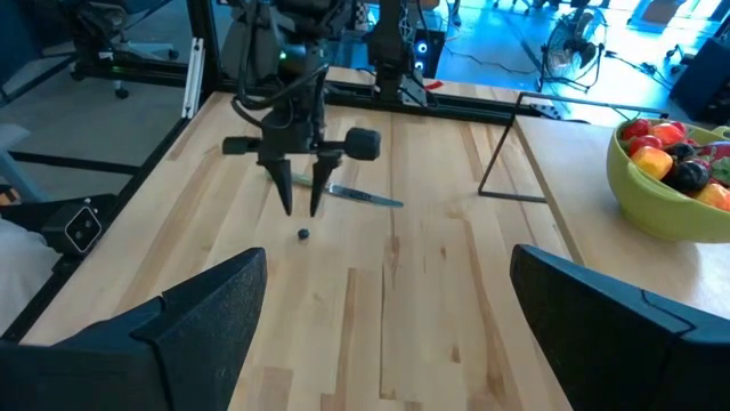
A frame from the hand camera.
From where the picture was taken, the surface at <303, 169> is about 23.9 inches away.
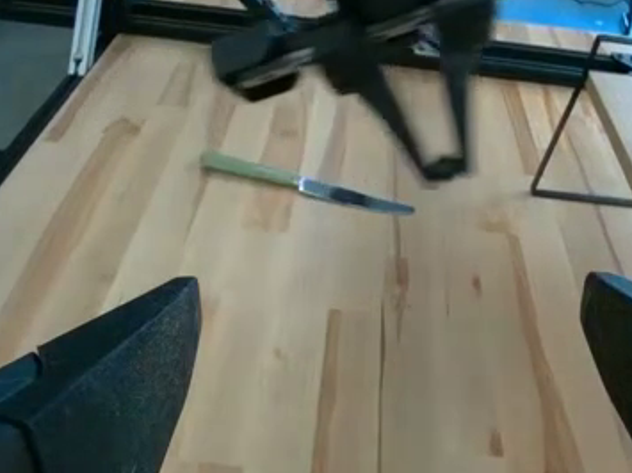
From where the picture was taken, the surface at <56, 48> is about 89.1 inches away.
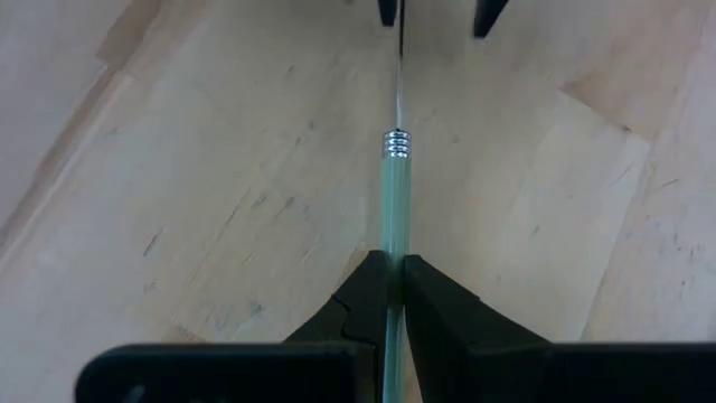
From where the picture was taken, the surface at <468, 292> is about 3.1 inches away.
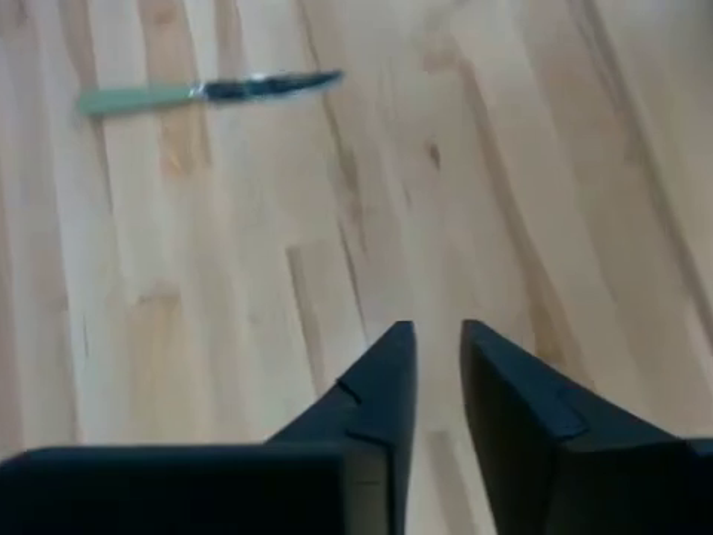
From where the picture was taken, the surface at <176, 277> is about 15.1 inches away.
